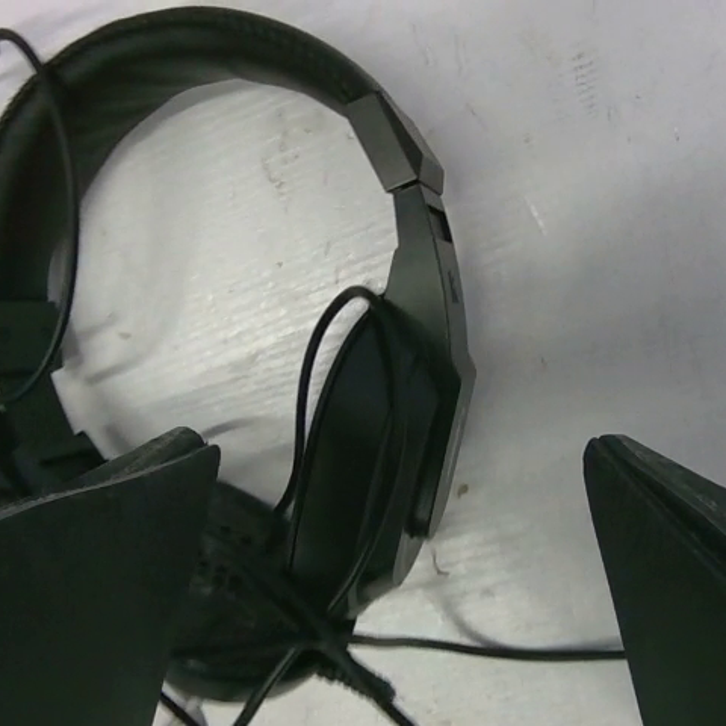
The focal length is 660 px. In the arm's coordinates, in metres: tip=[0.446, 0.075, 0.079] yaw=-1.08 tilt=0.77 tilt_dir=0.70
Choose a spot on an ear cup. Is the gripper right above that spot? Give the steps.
Ear cup: pixel (229, 619)
Going straight down, the gripper lands at: (415, 420)
Offset right in the image: about -0.054 m
Offset up in the image: about -0.060 m
Image right, in the arm's axes = (cos(yaw), sin(yaw)) = (cos(-1.08), sin(-1.08)) = (0.471, -0.882)
Image up, in the arm's axes = (-sin(yaw), cos(yaw)) = (0.882, 0.471)
Move = offset right * image right + offset up * image up = -0.054 * (0.471, -0.882) + (-0.060) * (0.882, 0.471) = (-0.078, 0.019) m
Target = tip + move = (0.446, 0.075) + (-0.078, 0.019) = (0.368, 0.094) m
Distance to move = sqrt((-0.078)^2 + 0.019^2) = 0.080 m
Lined up (within 0.02 m)? 0.080 >= 0.02, so no
